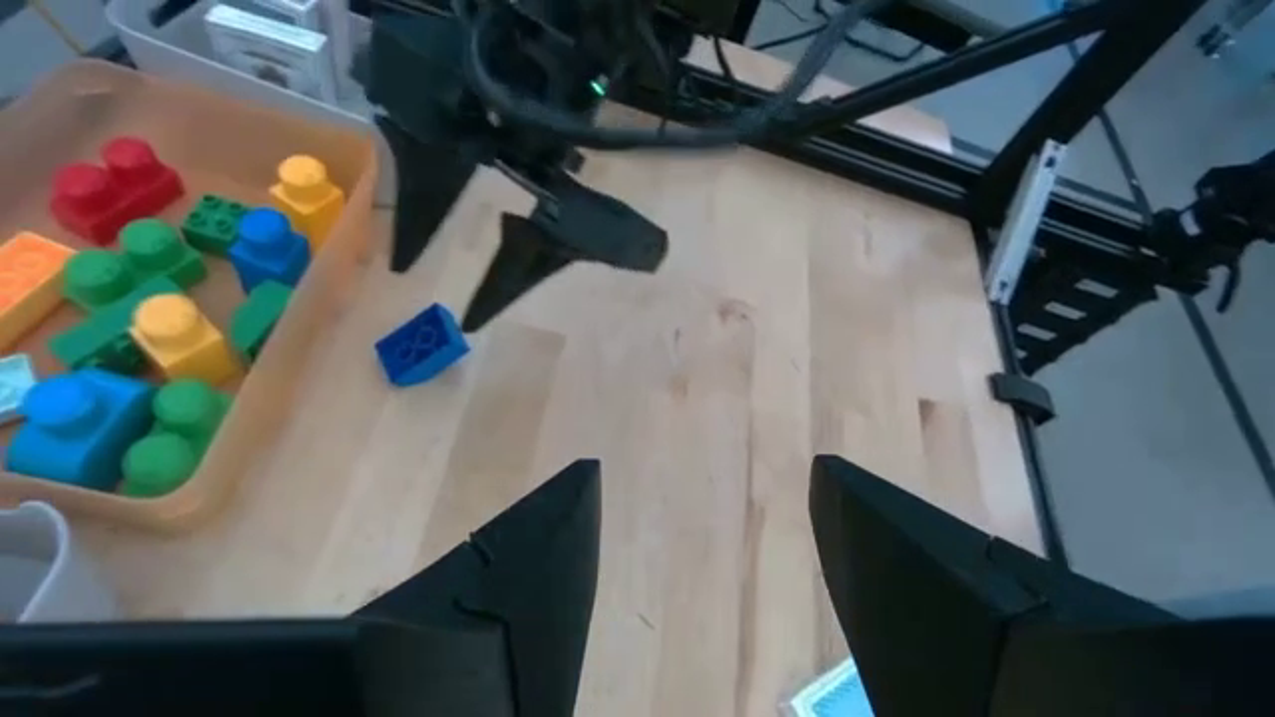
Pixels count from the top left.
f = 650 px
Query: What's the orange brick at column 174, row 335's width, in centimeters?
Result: 3.1
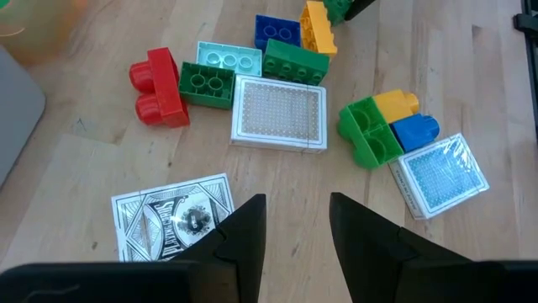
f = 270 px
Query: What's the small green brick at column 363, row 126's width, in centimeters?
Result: 3.5
